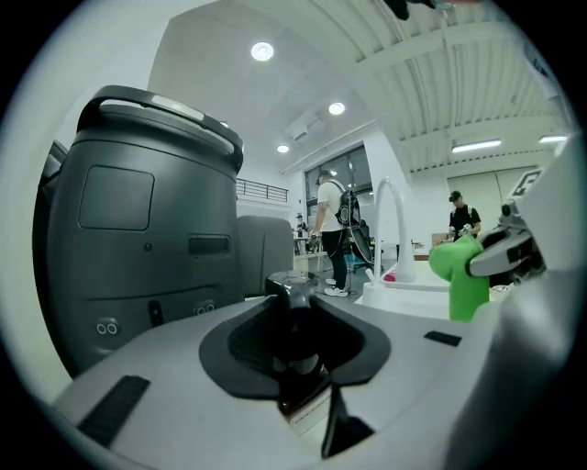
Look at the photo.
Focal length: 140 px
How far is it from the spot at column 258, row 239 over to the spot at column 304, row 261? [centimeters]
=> Just about 194.4 centimeters.
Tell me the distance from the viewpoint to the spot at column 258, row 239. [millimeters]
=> Maybe 633 millimeters.
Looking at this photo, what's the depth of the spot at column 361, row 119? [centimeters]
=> Its depth is about 376.0 centimeters.
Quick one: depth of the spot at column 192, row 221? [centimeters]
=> Looks like 28.2 centimeters.
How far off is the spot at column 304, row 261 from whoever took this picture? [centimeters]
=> 246.2 centimeters, roughly.
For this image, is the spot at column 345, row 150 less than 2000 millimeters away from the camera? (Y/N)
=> N
